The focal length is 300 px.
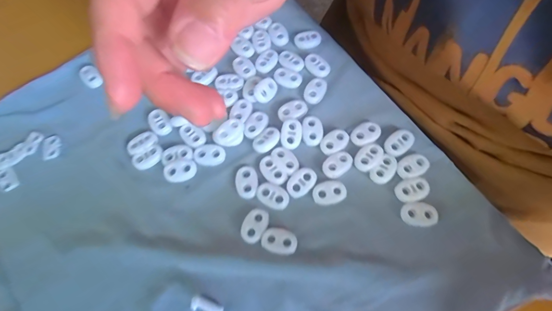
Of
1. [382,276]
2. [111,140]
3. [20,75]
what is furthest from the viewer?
[20,75]

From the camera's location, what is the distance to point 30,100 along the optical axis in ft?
0.801

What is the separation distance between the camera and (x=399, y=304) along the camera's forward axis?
17.7 centimetres

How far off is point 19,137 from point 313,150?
225 mm

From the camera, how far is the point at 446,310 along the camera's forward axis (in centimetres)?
17.4

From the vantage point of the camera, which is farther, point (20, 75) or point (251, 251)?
point (20, 75)

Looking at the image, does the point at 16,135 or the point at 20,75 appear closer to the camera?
the point at 16,135

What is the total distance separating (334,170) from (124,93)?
14.1cm

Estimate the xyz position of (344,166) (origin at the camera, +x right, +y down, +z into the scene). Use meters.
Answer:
(0.046, 0.007, 0.207)

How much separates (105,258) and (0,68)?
0.283 m

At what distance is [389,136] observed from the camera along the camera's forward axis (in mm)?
215

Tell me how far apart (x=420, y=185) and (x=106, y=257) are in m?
0.208

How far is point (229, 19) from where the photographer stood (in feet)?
0.369

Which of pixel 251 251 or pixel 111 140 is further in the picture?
pixel 111 140

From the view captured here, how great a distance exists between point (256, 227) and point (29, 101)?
212mm

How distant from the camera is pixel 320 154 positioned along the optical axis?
0.215 m

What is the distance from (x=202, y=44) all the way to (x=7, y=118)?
0.746ft

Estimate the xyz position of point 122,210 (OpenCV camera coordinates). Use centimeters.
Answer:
(-10.3, 3.7, 20.4)

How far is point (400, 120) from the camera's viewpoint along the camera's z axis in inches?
8.67

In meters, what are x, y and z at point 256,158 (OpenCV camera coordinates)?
(-0.014, 0.002, 0.215)

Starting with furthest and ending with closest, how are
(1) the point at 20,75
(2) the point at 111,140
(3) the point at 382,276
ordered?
(1) the point at 20,75, (2) the point at 111,140, (3) the point at 382,276

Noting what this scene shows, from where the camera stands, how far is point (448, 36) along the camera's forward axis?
16.2 cm

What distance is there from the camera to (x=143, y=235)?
19.7 centimetres
